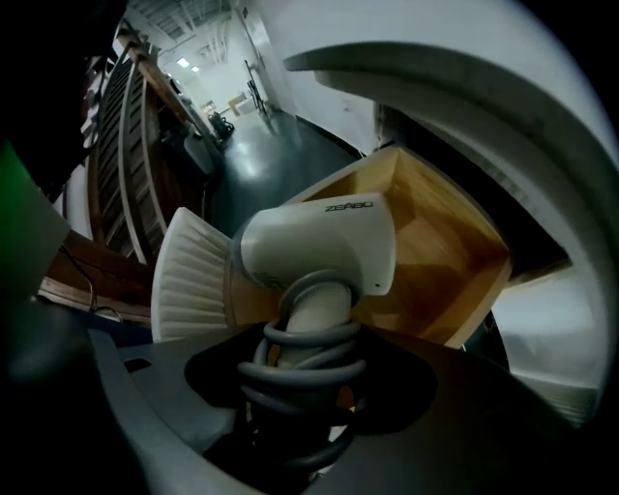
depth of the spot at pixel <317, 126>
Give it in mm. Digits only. 1306
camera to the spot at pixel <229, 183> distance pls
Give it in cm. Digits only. 122.7
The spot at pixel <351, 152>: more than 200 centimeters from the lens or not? No.
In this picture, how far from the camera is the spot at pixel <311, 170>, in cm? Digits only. 111.1
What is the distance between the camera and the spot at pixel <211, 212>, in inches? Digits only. 43.2
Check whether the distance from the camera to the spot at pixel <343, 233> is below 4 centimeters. No.
